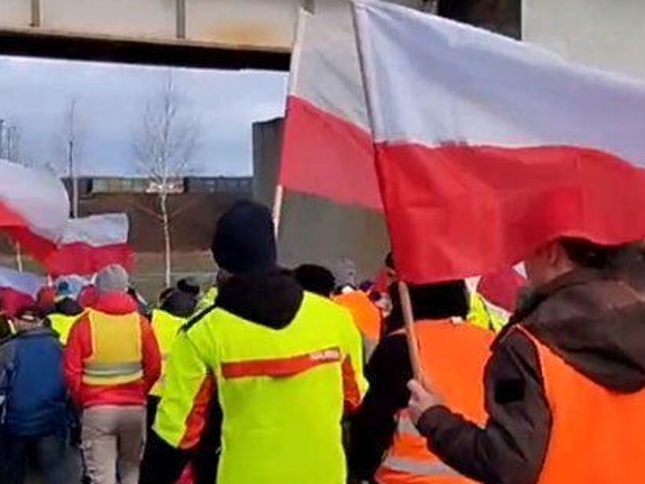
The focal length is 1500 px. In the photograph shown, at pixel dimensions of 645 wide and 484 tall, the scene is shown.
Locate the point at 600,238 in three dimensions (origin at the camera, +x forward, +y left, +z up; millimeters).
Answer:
(4061, -752, 10)

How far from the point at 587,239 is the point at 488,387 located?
52cm

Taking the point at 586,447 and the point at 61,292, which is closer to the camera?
the point at 586,447

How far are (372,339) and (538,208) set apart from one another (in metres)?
3.88

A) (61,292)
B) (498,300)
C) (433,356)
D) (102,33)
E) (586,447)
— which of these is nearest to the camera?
(586,447)

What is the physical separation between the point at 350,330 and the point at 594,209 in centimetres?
176

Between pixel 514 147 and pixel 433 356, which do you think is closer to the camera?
pixel 514 147

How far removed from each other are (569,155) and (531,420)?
96cm

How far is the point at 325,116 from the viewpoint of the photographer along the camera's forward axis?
6038mm

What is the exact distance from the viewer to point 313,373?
5.48 meters

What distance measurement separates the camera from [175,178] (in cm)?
5594

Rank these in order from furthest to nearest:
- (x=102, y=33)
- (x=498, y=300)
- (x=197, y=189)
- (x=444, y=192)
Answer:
(x=197, y=189)
(x=102, y=33)
(x=498, y=300)
(x=444, y=192)

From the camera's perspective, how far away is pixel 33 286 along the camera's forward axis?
52.9ft

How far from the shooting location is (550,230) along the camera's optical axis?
162 inches

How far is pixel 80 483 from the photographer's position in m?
13.4

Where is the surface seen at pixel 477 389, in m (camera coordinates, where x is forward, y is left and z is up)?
(6.06, -0.63, -0.60)

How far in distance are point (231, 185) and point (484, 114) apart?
7084 cm

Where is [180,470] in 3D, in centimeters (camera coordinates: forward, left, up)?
(548, 52, -84)

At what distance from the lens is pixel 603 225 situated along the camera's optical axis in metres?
4.12

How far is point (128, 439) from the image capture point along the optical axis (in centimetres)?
1001

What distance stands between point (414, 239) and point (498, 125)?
443 mm

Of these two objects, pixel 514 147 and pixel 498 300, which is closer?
pixel 514 147

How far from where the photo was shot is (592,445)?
12.4ft
